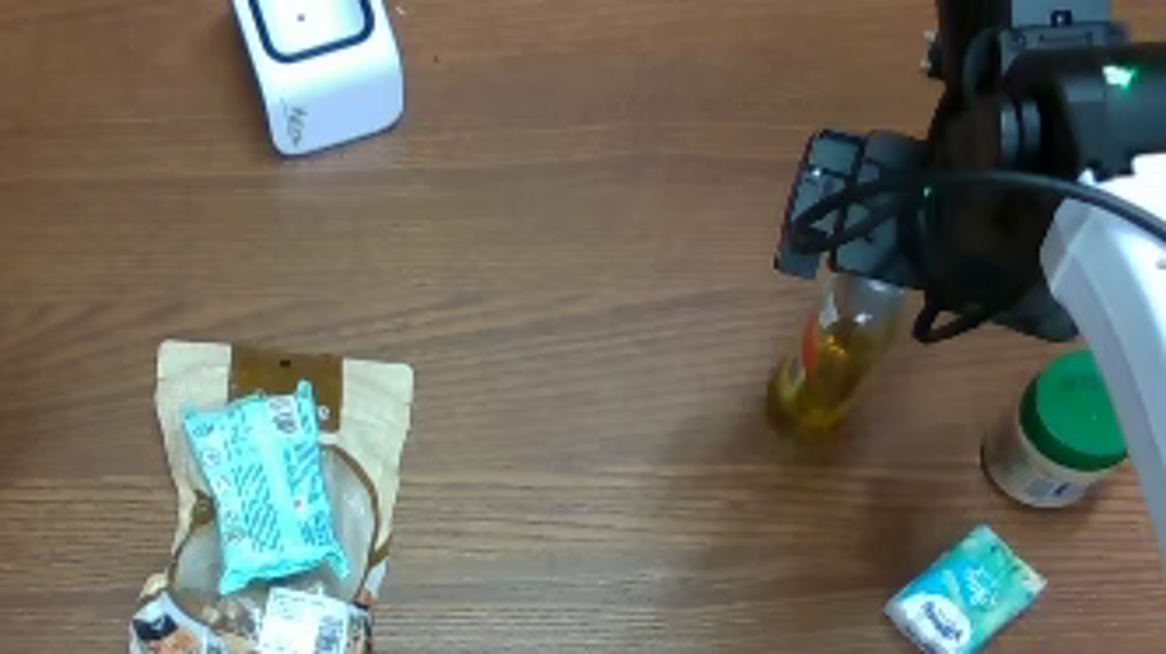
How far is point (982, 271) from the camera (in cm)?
67.8
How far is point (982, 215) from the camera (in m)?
0.623
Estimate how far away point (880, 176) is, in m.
0.723
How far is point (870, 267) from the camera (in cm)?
72.2
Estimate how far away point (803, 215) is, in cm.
74.4
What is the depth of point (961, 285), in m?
0.711
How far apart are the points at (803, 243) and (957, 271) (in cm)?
8.2
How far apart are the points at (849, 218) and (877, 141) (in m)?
0.037
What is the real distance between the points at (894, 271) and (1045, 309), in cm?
6.9
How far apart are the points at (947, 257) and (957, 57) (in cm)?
8.7
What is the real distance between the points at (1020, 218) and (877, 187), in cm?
16.0
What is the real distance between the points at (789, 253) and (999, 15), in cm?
16.0
